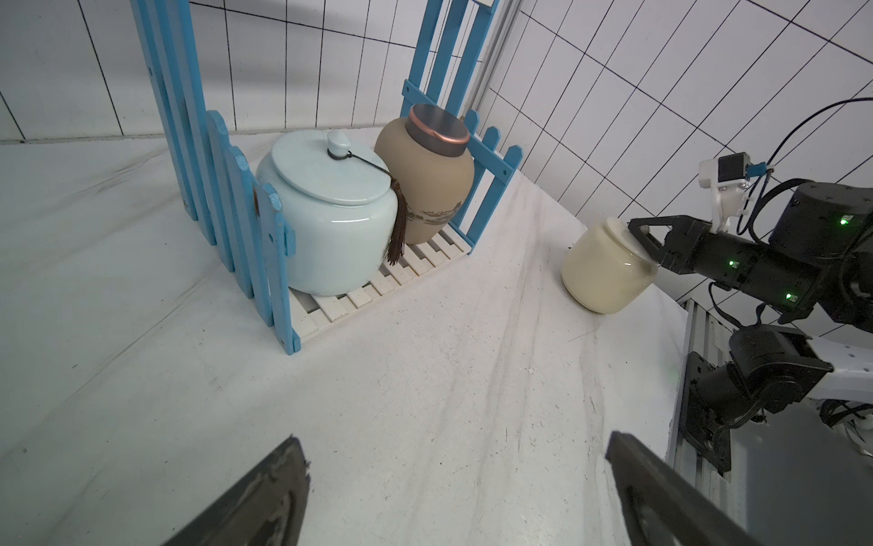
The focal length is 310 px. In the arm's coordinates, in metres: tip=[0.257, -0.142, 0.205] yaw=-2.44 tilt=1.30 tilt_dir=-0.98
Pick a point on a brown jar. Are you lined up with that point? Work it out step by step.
Brown jar: pixel (423, 150)
Going straight down, the gripper lands at: (350, 544)
Error right in the image ≈ -0.014 m (measured parallel to the ground, though from here the point appears right of the landing spot)
Error up in the image ≈ 0.287 m
Image right, in the arm's axes = (cos(yaw), sin(yaw)) = (cos(-2.44), sin(-2.44)) = (-0.764, -0.645)
Image up, in the arm's axes = (-sin(yaw), cos(yaw)) = (0.645, -0.764)
Move = error right · image right + error up · image up = -0.014 · (-0.764, -0.645) + 0.287 · (0.645, -0.764) = (0.196, -0.210) m
Target = tip + move = (0.257, -0.142) + (0.196, -0.210) = (0.453, -0.352) m
Length of the move = √(0.196² + (-0.210)²) = 0.287 m
Lined up (within 0.02 m)? 0.287 ≥ 0.02, so no
